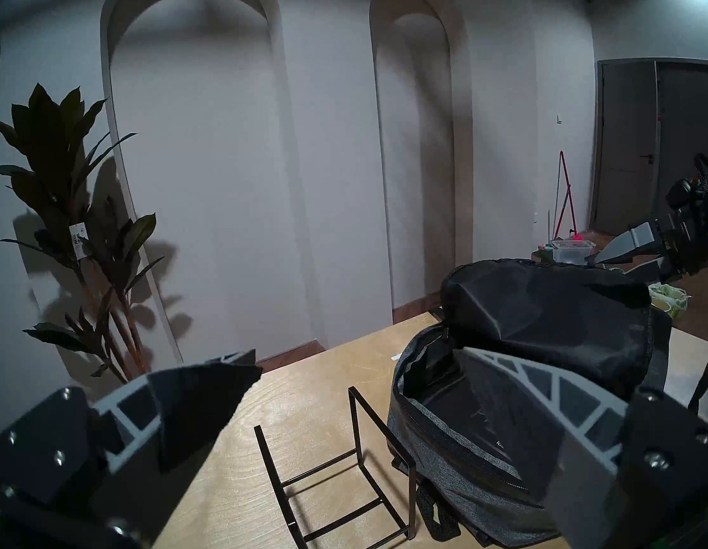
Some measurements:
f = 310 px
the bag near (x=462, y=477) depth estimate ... 27 centimeters.
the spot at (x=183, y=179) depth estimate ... 144 centimeters.
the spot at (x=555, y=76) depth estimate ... 265 centimeters.
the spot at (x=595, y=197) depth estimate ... 345 centimeters.
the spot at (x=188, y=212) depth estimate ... 149 centimeters.
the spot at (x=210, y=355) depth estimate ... 174 centimeters.
